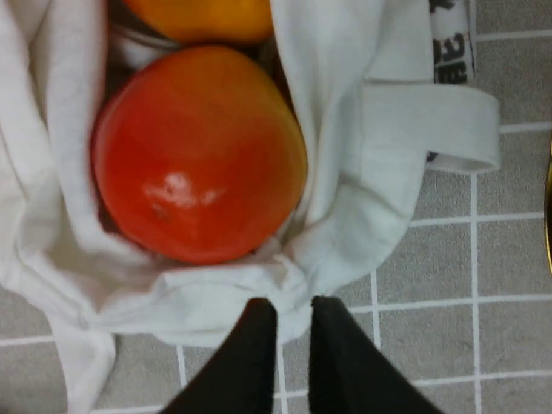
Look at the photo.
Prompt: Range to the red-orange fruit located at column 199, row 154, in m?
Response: 0.164 m, roughly.

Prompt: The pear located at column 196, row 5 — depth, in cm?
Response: Around 16.0 cm.

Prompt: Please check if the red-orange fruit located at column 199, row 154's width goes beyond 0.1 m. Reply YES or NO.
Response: NO

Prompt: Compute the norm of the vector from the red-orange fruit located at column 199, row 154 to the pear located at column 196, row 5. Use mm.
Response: approx 43 mm

